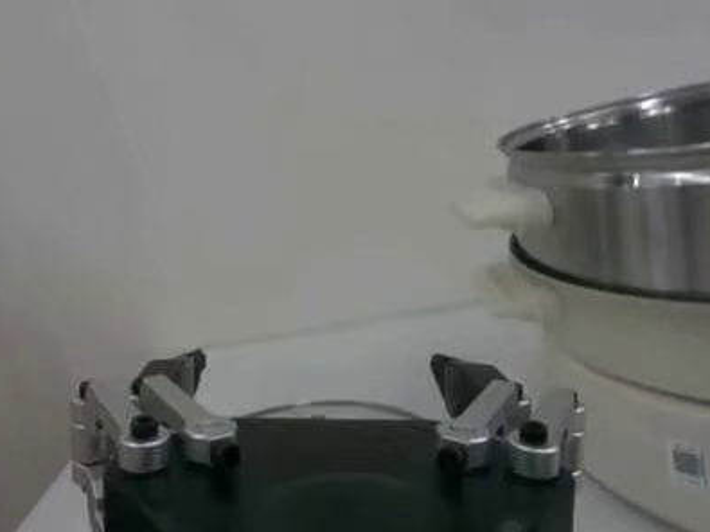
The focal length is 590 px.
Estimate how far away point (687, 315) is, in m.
0.29
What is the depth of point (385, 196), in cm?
68.3
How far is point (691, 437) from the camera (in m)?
0.30
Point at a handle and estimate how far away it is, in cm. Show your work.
Position in the image: (514, 209)
Opposite edges: (453, 203), (549, 203)
Size in pixels = 549 − 453 = 96 px
True size ≈ 6.0 cm
Distance = focal length × true size ÷ size in pixels = 590 × 6.0 ÷ 96 = 36.9 cm
